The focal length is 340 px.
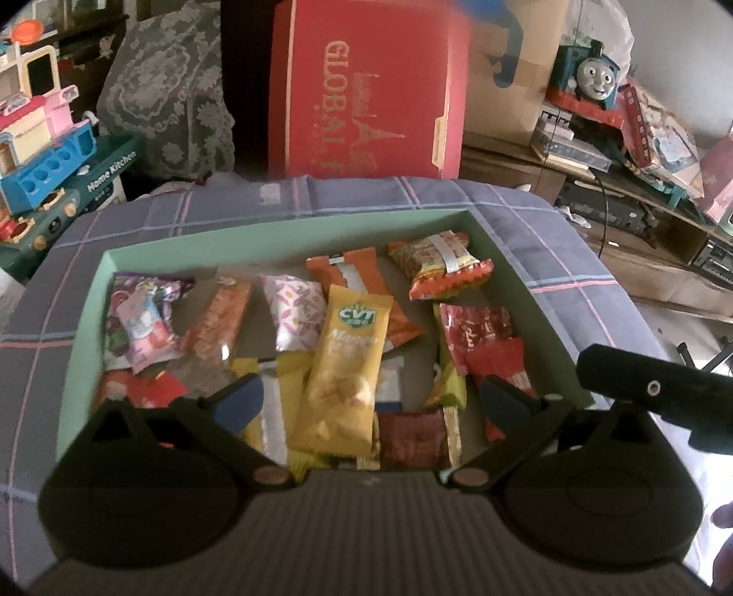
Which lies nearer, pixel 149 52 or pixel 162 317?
pixel 162 317

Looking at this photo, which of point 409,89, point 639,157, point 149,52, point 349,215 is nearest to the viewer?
point 349,215

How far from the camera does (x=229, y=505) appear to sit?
0.048 metres

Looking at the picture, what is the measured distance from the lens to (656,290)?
33.47 inches

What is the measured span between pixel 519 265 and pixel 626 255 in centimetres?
68.9

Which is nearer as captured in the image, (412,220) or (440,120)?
(412,220)

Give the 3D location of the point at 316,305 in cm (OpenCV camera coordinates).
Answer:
(-4.5, 1.0, 28.5)

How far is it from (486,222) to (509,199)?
10.5cm

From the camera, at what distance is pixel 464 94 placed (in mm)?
520

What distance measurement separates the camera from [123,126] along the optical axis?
0.707 meters

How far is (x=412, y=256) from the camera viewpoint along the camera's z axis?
11.86 inches

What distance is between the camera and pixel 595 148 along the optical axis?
2.117 ft

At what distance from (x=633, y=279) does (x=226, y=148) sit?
1.238 m

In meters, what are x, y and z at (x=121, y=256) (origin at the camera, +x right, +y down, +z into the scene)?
(-0.237, -0.035, 0.260)

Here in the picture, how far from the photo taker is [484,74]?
538 millimetres

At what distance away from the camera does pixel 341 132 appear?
20.48 inches

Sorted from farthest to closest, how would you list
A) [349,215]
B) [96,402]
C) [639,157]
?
[639,157] > [349,215] > [96,402]

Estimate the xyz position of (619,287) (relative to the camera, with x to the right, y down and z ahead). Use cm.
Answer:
(35.8, -0.9, 39.3)

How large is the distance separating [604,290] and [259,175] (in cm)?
78.0

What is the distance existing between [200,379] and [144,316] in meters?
0.067

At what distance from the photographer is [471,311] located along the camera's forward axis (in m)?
0.282

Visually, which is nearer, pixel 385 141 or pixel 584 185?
pixel 385 141

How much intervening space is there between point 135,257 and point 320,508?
31.1 centimetres
